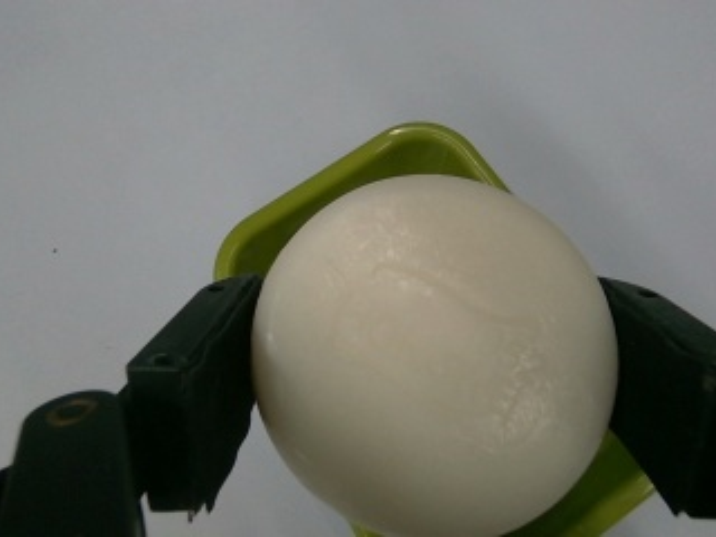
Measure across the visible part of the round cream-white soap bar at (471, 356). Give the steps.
Physical size ≈ 5.9 cm
Edge pixels: (253, 356), (616, 356)
Apparent size = 616 - 253 = 363 px
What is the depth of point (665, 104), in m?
0.191
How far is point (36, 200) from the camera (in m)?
0.197
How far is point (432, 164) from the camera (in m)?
0.160
